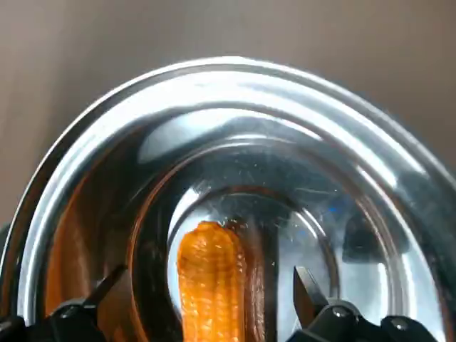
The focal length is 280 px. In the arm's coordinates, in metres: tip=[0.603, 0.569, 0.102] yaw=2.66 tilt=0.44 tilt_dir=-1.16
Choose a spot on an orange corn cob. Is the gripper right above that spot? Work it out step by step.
Orange corn cob: at (211, 274)
Going straight down, the gripper lands at: (222, 265)
Offset right in the image ≈ -0.006 m
Offset up in the image ≈ -0.005 m
Image right, in the arm's axes = (cos(yaw), sin(yaw)) = (cos(2.66), sin(2.66)) = (-0.886, 0.463)
Image up, in the arm's axes = (-sin(yaw), cos(yaw)) = (-0.463, -0.886)
Move = offset right · image right + offset up · image up = -0.006 · (-0.886, 0.463) + (-0.005) · (-0.463, -0.886) = (0.008, 0.002) m
Goal = tip + move = (0.603, 0.569) + (0.008, 0.002) = (0.611, 0.571) m
Distance to move = √(0.008² + 0.002²) = 0.008 m
Lined up (within 0.02 m)? 0.008 < 0.02, so yes
